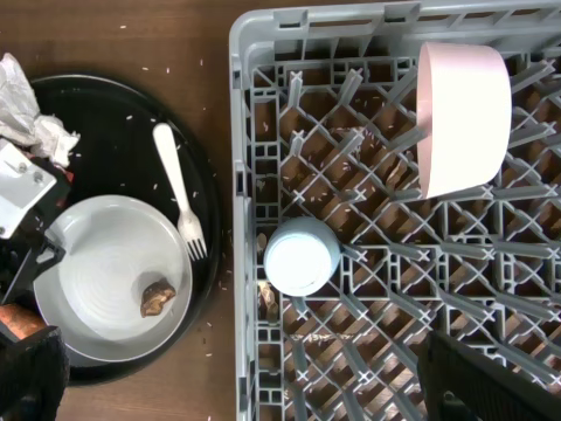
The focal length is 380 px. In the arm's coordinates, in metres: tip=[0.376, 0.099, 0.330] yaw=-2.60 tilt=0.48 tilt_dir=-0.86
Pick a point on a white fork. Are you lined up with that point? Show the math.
White fork: pixel (189, 227)
Going straight down, the gripper lands at: (263, 262)
Gap right in the image ≈ -0.083 m
Gap up in the image ≈ 0.030 m
Image right, in the arm's axes = (cos(yaw), sin(yaw)) = (cos(-2.60), sin(-2.60)) = (-0.857, -0.516)
Image up, in the arm's axes = (-sin(yaw), cos(yaw)) = (0.516, -0.857)
Move = gap right × image right + gap up × image up = -0.083 × (-0.857, -0.516) + 0.030 × (0.516, -0.857) = (0.087, 0.017) m
Target = tip + move = (0.376, 0.099) + (0.087, 0.017) = (0.463, 0.116) m
Distance to move = √(0.087² + 0.017²) = 0.089 m
Lined up (within 0.02 m)? 0.089 ≥ 0.02, so no
